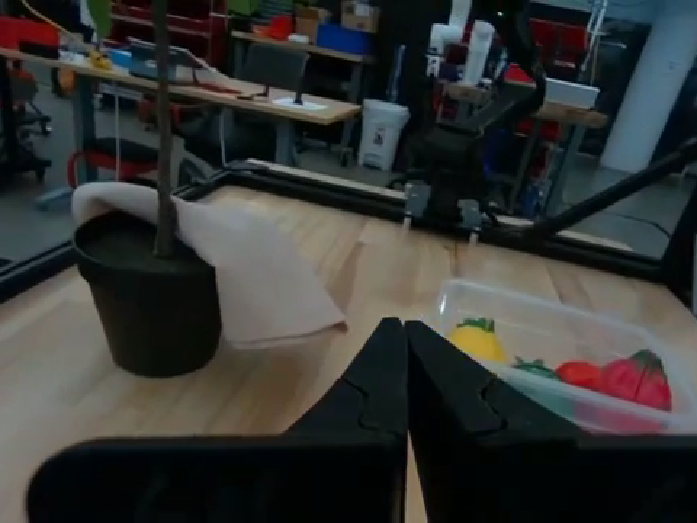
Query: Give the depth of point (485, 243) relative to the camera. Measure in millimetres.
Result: 816 mm
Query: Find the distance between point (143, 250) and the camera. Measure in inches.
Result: 14.5 in
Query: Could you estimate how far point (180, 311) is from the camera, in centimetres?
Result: 34.2 cm
